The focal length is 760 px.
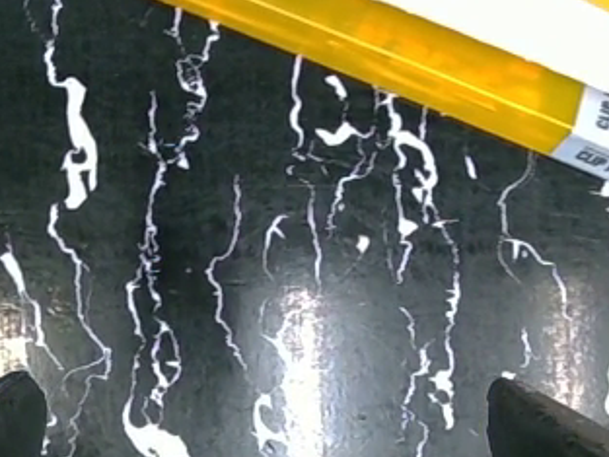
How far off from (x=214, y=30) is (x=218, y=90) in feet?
0.082

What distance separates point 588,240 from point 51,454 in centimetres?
25.4

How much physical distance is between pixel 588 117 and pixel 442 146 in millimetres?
63

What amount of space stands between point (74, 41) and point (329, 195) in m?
0.122

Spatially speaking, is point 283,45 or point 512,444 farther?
point 283,45

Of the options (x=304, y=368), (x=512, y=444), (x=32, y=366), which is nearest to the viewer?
(x=512, y=444)

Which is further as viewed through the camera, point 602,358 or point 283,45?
point 602,358

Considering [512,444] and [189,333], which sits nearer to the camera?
[512,444]

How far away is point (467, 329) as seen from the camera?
33.8 cm

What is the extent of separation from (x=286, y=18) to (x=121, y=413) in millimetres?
175

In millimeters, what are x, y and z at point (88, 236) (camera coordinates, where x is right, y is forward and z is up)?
(-88, 308, -3)

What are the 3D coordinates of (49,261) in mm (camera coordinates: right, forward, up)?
(-104, 305, -13)

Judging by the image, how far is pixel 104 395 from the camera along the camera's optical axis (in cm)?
30.7

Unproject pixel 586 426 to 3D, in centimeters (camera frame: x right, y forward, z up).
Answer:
(4.3, 11.5, -3.0)

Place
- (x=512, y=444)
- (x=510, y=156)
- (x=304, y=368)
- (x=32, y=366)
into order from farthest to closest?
(x=510, y=156), (x=304, y=368), (x=32, y=366), (x=512, y=444)

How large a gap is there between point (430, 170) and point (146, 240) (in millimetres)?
126

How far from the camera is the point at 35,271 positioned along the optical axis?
0.996 ft

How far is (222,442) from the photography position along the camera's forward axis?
0.315 m

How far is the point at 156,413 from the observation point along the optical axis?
0.310 meters

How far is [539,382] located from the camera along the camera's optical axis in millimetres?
344

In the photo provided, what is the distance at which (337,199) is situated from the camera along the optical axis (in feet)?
1.079

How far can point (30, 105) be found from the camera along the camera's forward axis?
30.6 cm

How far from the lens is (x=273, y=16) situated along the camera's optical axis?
0.314 meters
